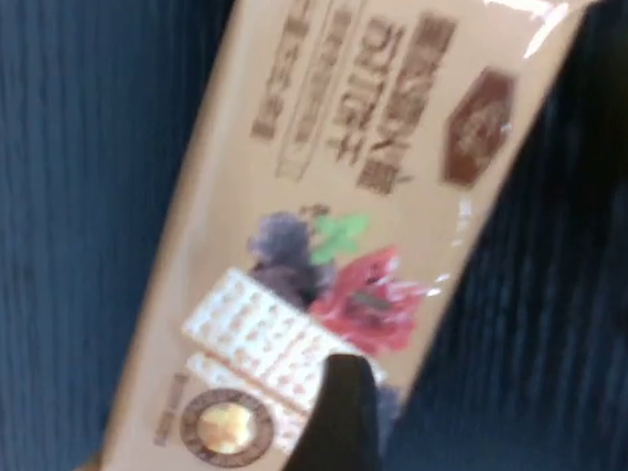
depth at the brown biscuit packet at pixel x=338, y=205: 14 centimetres
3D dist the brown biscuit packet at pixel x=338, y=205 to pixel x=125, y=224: 5 centimetres
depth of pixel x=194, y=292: 14 centimetres
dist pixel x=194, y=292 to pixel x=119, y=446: 4 centimetres
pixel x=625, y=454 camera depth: 17 centimetres
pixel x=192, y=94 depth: 15 centimetres
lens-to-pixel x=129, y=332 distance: 17 centimetres
